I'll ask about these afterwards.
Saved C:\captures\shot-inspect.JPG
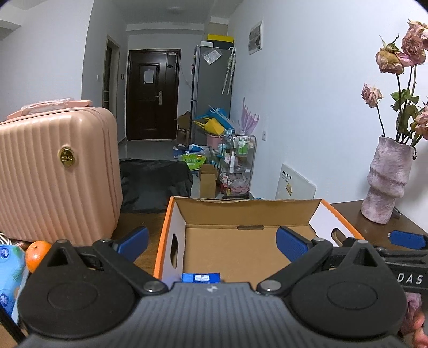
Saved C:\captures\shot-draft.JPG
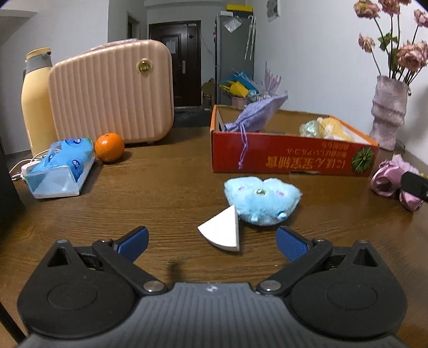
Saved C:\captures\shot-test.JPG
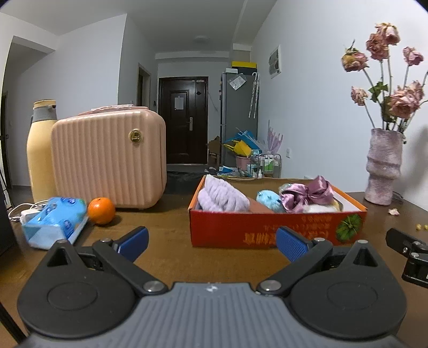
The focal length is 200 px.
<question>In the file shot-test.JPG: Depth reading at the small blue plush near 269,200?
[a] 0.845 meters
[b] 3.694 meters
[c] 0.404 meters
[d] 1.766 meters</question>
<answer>[c] 0.404 meters</answer>
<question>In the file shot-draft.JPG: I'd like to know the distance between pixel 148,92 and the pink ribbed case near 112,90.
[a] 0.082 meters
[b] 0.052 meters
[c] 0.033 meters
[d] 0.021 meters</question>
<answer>[a] 0.082 meters</answer>
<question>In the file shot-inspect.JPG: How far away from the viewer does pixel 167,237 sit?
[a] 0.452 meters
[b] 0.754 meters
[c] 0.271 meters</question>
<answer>[c] 0.271 meters</answer>
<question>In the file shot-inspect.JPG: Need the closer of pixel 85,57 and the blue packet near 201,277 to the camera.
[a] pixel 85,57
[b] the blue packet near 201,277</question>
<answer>[b] the blue packet near 201,277</answer>
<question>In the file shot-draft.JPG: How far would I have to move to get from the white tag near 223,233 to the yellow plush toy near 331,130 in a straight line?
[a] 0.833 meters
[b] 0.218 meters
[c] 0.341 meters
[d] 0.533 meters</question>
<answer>[c] 0.341 meters</answer>
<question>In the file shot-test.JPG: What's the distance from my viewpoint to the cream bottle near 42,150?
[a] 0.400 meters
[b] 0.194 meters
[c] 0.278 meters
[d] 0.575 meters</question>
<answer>[a] 0.400 meters</answer>
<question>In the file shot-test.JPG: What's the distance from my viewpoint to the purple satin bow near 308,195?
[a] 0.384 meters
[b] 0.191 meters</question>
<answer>[a] 0.384 meters</answer>
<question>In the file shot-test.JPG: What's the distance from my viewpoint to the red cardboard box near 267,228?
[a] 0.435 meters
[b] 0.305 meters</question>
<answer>[b] 0.305 meters</answer>
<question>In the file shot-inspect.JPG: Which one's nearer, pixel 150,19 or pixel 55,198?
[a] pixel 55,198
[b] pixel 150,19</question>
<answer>[a] pixel 55,198</answer>
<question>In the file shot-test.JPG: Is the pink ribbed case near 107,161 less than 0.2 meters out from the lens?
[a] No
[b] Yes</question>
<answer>[a] No</answer>
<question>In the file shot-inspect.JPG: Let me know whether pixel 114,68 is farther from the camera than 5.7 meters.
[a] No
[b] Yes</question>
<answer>[a] No</answer>
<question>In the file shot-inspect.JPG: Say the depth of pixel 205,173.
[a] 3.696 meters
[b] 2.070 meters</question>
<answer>[b] 2.070 meters</answer>
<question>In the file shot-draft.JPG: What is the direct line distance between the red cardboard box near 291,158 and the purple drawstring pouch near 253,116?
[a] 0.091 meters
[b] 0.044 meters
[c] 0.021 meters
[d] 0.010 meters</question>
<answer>[a] 0.091 meters</answer>
